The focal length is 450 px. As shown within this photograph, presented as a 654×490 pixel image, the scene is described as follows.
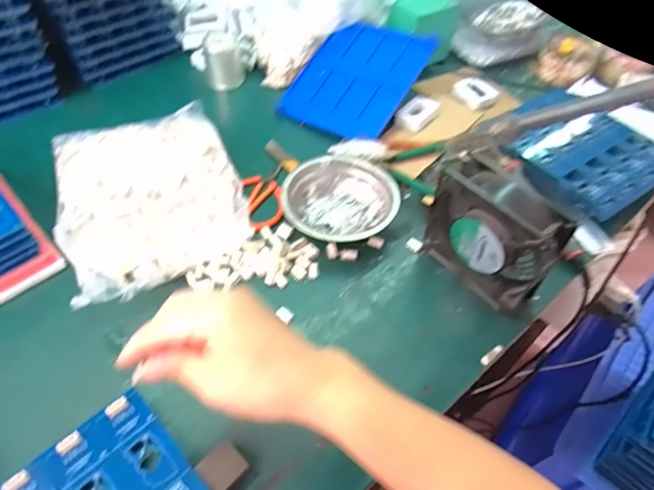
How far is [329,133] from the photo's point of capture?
63.2 centimetres

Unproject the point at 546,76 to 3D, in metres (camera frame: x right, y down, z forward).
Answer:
(0.364, -0.281, 0.741)

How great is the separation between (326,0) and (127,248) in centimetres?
48.5

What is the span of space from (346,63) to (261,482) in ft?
1.874

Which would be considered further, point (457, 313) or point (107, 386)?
point (457, 313)

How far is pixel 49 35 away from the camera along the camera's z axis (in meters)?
0.613

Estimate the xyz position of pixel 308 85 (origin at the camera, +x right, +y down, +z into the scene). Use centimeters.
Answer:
(-2.8, -24.0, 67.1)

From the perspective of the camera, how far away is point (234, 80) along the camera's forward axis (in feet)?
2.348

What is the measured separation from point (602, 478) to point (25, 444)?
29.19 inches

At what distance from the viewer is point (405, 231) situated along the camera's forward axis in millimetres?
515

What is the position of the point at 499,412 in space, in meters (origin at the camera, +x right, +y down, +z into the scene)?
(0.461, 0.447, 1.189)

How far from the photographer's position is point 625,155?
1.848ft

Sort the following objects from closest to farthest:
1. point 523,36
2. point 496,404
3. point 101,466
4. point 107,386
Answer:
point 101,466
point 107,386
point 523,36
point 496,404

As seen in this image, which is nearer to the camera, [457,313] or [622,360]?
[457,313]

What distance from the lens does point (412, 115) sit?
65.3cm

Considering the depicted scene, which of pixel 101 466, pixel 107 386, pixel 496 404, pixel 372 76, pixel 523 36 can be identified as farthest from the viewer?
pixel 496 404

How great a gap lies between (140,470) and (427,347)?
26.4cm

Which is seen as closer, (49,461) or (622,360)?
(49,461)

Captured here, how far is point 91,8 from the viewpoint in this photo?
64.1 centimetres

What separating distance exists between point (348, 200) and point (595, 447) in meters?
0.526

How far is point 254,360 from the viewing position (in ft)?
0.856

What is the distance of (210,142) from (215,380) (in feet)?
1.180

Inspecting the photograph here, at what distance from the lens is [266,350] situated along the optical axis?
26.2 cm
